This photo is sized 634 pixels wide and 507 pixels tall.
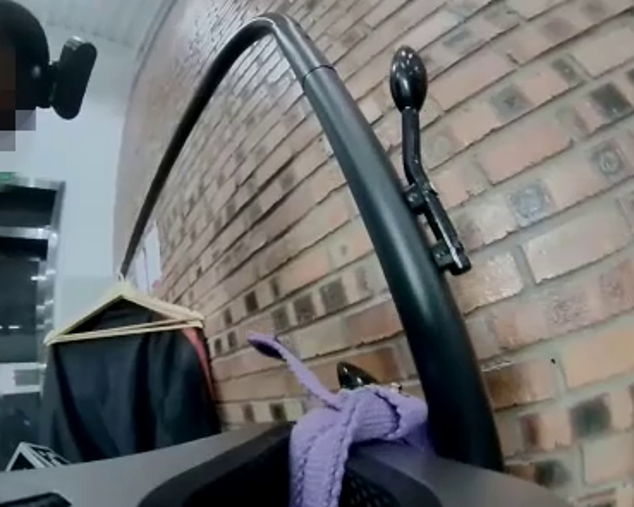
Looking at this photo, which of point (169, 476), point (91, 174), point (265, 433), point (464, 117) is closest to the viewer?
point (169, 476)

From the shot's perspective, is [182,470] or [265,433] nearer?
[182,470]

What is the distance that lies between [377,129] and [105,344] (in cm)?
82.7

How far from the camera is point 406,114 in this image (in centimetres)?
13.4

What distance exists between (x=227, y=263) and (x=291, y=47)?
1.770 ft

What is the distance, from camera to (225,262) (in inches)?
25.75

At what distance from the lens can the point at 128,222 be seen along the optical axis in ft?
5.550

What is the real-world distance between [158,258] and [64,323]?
1.832ft

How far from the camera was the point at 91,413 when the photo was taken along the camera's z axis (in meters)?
0.451

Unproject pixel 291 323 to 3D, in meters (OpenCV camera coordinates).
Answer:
(-0.048, 0.132, 0.474)

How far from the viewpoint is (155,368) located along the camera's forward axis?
58.6cm

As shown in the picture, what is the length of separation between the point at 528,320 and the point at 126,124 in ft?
13.178

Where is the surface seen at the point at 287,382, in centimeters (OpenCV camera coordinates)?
(-5.5, 25.0, 46.3)

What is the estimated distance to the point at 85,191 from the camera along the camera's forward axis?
2.222 metres

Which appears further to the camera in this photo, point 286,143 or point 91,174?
point 91,174

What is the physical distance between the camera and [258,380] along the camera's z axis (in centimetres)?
52.1

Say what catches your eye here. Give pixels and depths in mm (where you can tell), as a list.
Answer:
- knobbed hook [413,152]: 128 mm
- wooden hanger [122,313]

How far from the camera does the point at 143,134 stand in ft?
5.549
